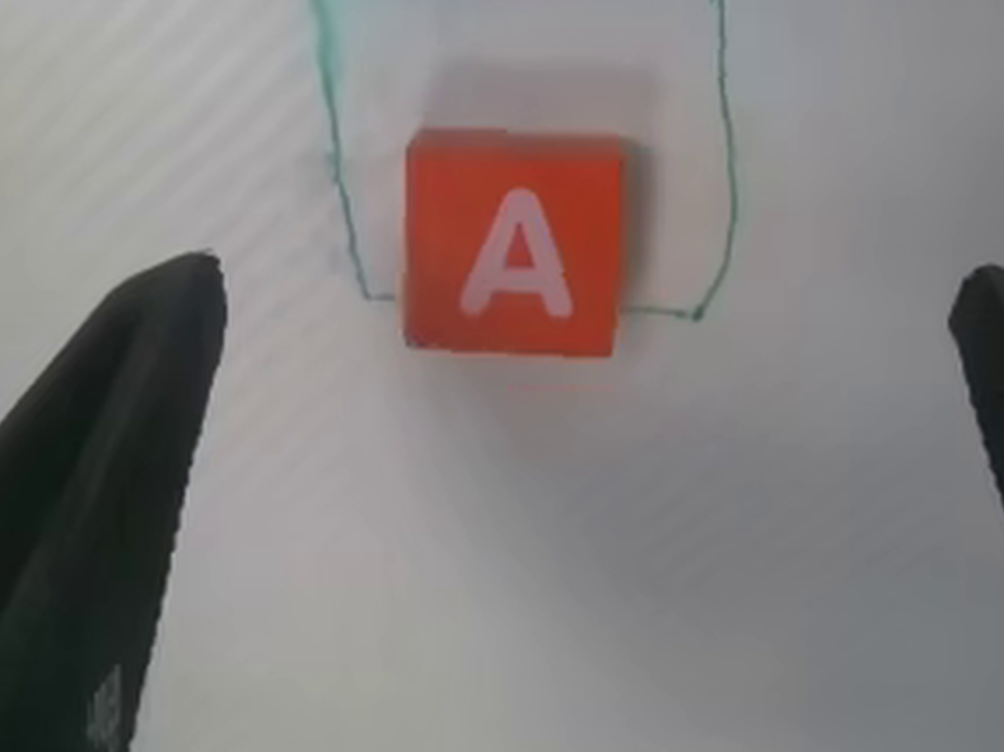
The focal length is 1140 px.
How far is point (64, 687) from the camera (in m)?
0.082
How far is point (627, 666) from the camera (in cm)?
19.8
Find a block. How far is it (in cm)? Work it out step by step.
Pixel: (515, 239)
Opposite edges: (408, 240), (625, 246)
Size in the image = √((625 − 408)² + (246 − 240)²) = 217 px
True size ≈ 3.0 cm
Depth = focal length × true size ÷ size in the image = 1140 × 3.0 ÷ 217 = 15.8 cm
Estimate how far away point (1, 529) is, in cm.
8.6
